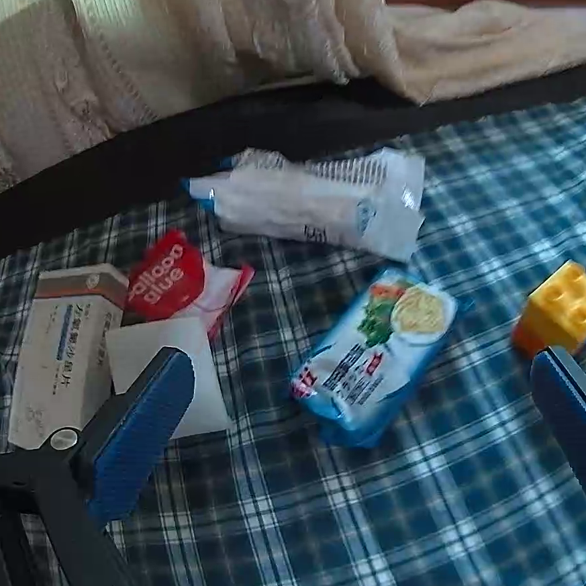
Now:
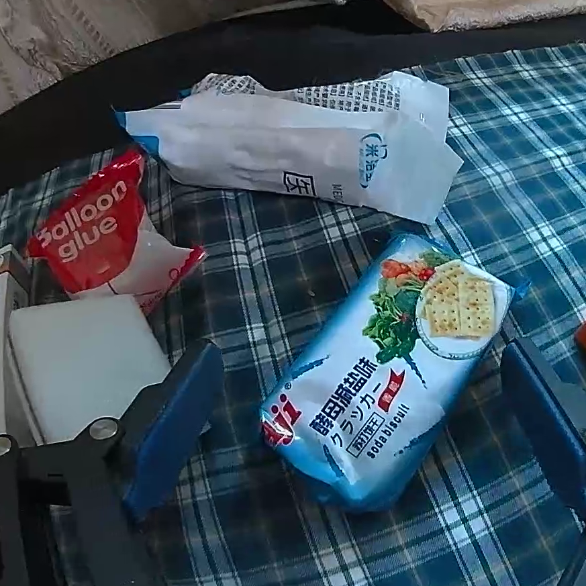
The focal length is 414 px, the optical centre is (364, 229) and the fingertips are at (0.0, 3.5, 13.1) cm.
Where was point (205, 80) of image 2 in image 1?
[244, 154]
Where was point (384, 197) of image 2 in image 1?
[375, 243]
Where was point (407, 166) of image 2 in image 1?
[391, 222]
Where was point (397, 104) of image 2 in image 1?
[384, 176]
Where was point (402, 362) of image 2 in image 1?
[382, 347]
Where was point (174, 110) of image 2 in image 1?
[224, 180]
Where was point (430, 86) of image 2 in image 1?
[410, 159]
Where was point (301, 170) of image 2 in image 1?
[317, 224]
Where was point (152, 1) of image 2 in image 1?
[190, 78]
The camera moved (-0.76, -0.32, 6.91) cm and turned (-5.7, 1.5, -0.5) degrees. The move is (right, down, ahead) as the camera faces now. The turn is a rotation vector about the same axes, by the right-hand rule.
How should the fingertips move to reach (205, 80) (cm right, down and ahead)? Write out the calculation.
Same point in image 1: (244, 154)
Lens distortion: too large to triangulate
Depth by eye ≈ 16.9 cm
Right of the camera ≈ -7.2 cm
Down from the camera ≈ -6.8 cm
From the fingertips = (right, down, depth) - fingertips = (-7.2, -6.8, 16.9) - (0.0, 3.5, 13.1) = (-7.2, -10.3, 3.8) cm
If I closed now, would that point be between the fingertips? no
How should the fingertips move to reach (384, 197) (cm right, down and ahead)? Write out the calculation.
Same point in image 1: (375, 243)
Lens distortion: small
With the camera's turn undone = (375, 243) rotated by (5.7, -1.5, 0.5) degrees = (364, 202)
Disparity in x = 364 - 384 = -20 px
Pixels from centre = 364 - 364 = 0 px
Depth = (focal length · move right - pixels from centre · move ahead) / disparity = (414 · (-0.76) - 0 · 6.91) / (-20) = (-314.64 - 0) / (-20) = -314.64 / (-20) = 15.7 cm
Right of the camera = (x - centre x) · depth / focal length = (384 - 364) · 15.7 / 414 = 0.8 cm
Down from the camera = (y - centre y) · depth / focal length = (197 - 229) · 15.7 / 414 = -1.2 cm
From the fingertips = (right, down, depth) - fingertips = (0.8, -1.2, 15.7) - (0.0, 3.5, 13.1) = (0.8, -4.7, 2.6) cm
If I closed now, would that point be between the fingertips? no
